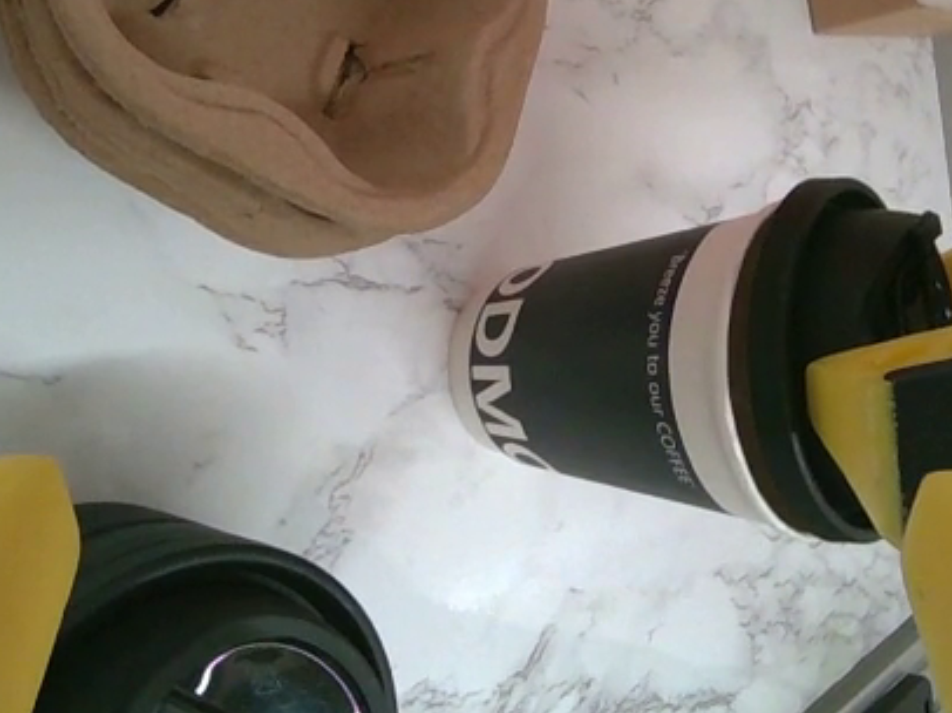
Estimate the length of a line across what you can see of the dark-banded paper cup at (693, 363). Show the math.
Actual size ~ 7.3 cm
Edge pixels: (660, 496), (730, 221)
Size in pixels = sqrt((730 - 660)**2 + (496 - 221)**2) = 284 px
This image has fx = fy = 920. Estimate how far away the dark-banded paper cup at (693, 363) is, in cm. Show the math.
Distance from the camera = focal length * actual size / size in pixels = 920 * 7.3 / 284 = 23.6 cm
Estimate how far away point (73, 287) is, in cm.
21.6
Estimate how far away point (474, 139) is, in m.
0.203
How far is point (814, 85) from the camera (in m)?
0.498
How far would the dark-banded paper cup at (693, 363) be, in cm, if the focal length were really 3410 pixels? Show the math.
Distance from the camera = focal length * actual size / size in pixels = 3410 * 7.3 / 284 = 87.7 cm
